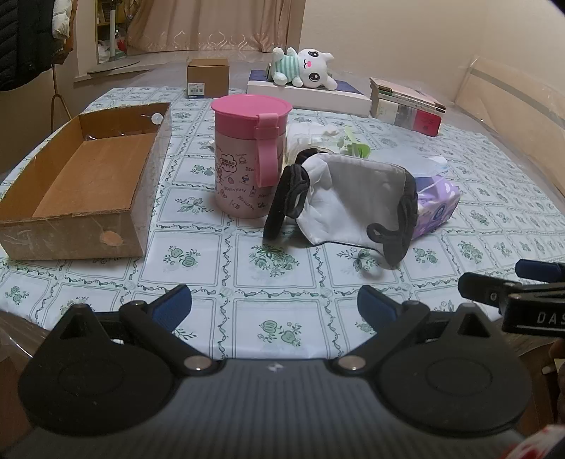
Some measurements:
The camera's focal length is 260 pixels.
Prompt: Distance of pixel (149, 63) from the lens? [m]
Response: 1.366 m.

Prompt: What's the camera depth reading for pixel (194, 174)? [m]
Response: 0.392 m.

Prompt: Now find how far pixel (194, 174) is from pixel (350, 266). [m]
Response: 0.265 m.

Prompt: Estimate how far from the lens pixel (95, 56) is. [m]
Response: 1.316 m.

